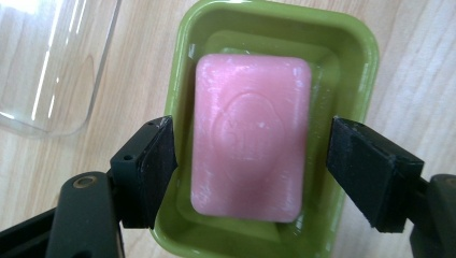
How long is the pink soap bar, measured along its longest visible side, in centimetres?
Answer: 7.2 cm
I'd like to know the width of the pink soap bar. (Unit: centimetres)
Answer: 4.9 cm
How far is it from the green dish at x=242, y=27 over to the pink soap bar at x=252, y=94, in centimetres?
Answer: 4.1 cm
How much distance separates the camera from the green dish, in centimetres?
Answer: 11.8 cm
